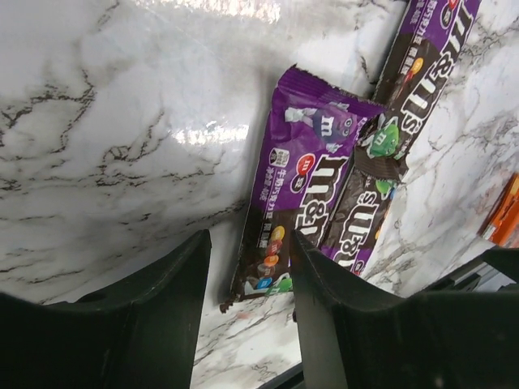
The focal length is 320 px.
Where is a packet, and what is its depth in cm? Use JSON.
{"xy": [316, 121], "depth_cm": 14.3}
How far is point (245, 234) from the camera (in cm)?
15.6
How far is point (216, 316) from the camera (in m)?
0.18
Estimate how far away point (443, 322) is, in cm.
3.1
